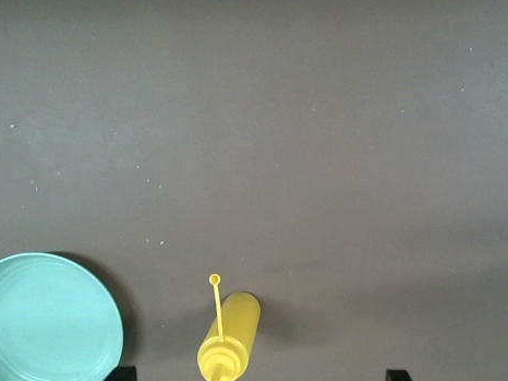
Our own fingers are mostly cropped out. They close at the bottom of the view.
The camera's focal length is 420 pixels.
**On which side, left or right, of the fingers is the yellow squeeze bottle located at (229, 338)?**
left

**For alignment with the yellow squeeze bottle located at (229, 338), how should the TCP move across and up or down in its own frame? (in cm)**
left: 5, then down: 7

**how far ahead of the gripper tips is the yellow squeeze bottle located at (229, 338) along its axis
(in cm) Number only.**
22

